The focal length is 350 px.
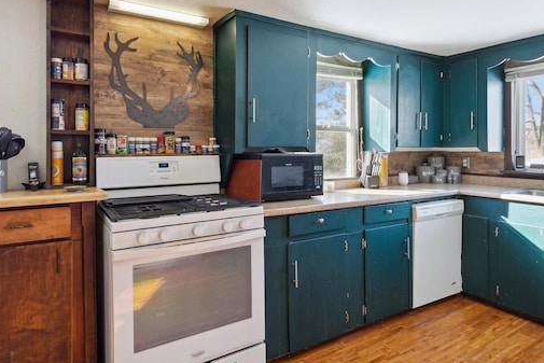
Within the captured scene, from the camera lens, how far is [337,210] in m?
2.43

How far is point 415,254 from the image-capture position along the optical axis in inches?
114

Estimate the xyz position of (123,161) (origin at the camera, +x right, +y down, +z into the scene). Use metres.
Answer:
(-0.96, -0.13, 2.23)

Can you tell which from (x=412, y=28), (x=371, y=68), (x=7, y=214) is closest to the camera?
(x=7, y=214)

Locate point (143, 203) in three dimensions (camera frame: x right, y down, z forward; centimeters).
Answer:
(-76, 13, 206)

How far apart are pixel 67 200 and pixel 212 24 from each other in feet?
5.45

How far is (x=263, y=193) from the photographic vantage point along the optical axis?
7.74ft

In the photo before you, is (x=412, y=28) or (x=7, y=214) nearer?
(x=7, y=214)

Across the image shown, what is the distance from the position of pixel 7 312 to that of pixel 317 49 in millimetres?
2576

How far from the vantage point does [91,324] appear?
1.79 meters

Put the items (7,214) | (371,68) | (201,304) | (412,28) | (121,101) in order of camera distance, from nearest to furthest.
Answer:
1. (7,214)
2. (201,304)
3. (121,101)
4. (412,28)
5. (371,68)

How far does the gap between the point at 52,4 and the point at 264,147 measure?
5.31 ft

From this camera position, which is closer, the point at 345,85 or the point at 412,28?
the point at 412,28

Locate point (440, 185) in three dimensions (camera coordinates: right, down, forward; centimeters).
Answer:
(165, 4, 360)

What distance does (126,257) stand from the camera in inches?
64.1

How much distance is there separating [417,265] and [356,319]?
73 cm

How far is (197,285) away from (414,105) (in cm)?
276

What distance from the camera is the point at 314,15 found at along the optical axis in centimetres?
249

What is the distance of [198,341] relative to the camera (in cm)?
186

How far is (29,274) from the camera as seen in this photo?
64.4 inches

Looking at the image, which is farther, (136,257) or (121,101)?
(121,101)

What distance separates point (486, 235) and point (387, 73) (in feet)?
5.37

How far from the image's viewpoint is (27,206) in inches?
63.5
